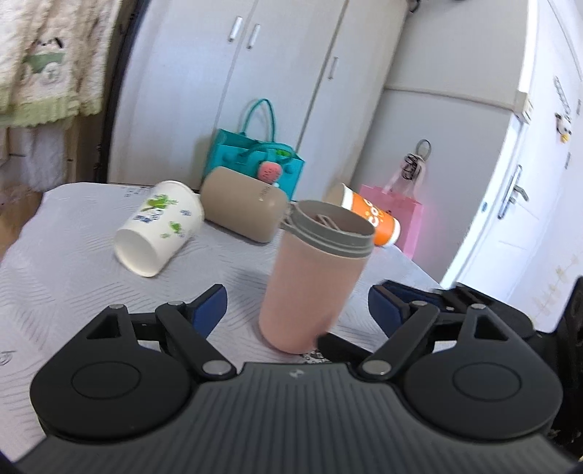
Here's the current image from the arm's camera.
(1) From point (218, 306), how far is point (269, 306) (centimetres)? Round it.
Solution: 7 centimetres or so.
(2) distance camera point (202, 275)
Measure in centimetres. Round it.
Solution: The camera is 25 centimetres from point (202, 275).
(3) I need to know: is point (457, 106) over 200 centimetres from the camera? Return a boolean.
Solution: False
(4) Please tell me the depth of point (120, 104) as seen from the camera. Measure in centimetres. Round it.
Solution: It's roughly 65 centimetres from the lens.
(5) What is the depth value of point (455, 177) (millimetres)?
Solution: Estimated at 814 millimetres.
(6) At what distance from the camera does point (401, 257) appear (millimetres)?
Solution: I'd say 481 millimetres.
